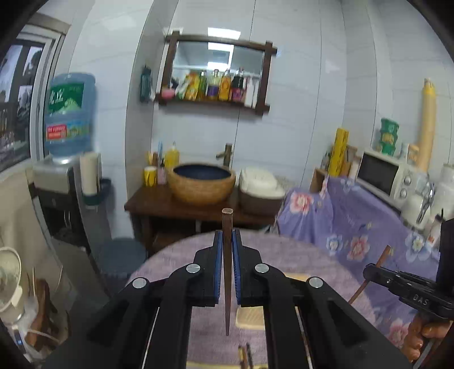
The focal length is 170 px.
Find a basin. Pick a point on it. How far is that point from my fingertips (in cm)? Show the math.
Where the fingertips would meet: at (227, 235), depth ~ 13.1 cm
Basin: at (204, 182), depth ~ 81.2 cm
Ahead = object depth - fingertip depth = 81.2 - 13.1 = 68.1 cm
Right of the fingertips ~ -10.9 cm
Down from the fingertips ~ -7.3 cm
Distance = sqrt(ahead**2 + right**2 + down**2) = sqrt(68.1**2 + (-10.9)**2 + (-7.3)**2) = 69.4 cm
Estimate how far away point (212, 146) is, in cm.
117.4
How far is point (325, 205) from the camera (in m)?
0.935
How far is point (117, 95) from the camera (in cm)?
62.7
